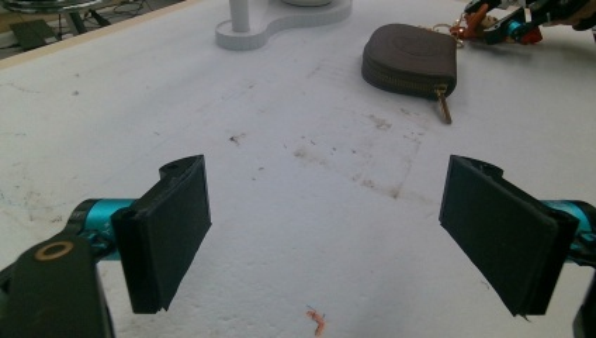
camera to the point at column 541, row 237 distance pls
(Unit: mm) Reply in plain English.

From the viewpoint of this photo, the point at column 541, row 237 is 66 mm away.

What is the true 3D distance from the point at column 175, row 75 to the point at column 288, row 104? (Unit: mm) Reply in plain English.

From the point at column 175, row 75 to the point at column 288, row 104 it is 118 mm.

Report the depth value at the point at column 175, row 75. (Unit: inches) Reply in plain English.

Looking through the camera, the point at column 175, row 75 is about 11.4 in away.

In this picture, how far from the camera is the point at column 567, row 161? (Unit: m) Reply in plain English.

The point at column 567, row 161 appears at a camera distance of 0.223 m.

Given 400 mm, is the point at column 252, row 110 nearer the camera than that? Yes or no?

yes

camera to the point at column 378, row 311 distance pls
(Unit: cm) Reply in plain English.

From the viewpoint of this photo, the point at column 378, row 311 is 14.0 cm away.

